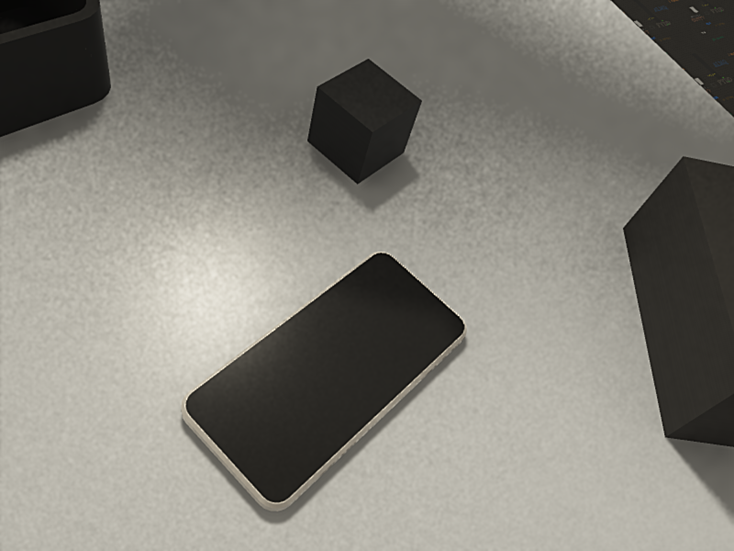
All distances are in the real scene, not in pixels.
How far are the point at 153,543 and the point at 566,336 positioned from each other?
243 millimetres

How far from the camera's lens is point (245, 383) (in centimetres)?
32.7

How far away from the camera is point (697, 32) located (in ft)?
6.723

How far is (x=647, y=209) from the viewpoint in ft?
1.389

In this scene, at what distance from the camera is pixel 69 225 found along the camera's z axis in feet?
1.199

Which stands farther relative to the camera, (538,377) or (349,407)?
(538,377)

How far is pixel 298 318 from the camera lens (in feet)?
1.158

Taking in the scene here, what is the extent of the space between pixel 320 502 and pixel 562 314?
0.182 m

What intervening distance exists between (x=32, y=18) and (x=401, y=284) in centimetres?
30.0

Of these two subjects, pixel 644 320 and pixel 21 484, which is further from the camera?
pixel 644 320

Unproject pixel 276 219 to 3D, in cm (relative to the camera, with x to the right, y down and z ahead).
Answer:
(-5.3, -3.2, 39.6)

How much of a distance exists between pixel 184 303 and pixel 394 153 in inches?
6.57

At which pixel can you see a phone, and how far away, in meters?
[322, 378], 0.337 meters

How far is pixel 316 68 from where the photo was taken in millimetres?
476

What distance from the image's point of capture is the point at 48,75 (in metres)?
0.380

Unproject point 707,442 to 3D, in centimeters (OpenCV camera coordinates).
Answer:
(18.6, 9.1, 37.0)

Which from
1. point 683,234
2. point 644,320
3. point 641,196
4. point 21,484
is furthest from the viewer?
point 641,196

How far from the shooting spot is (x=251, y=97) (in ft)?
1.467
